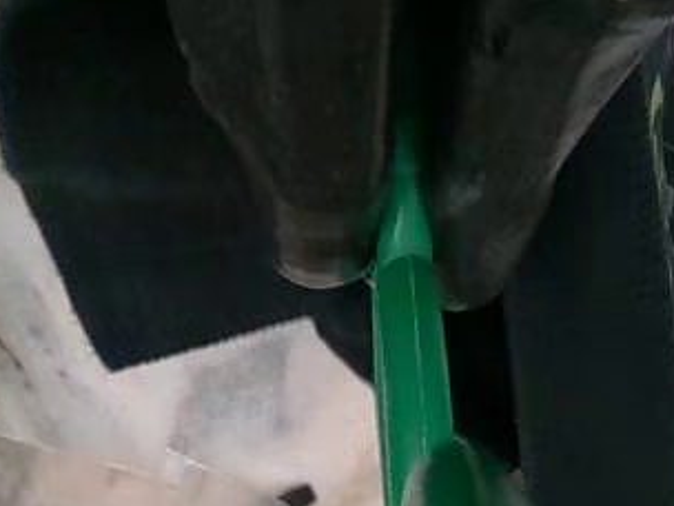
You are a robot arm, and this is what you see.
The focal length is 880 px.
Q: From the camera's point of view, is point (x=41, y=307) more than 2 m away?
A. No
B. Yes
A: A.
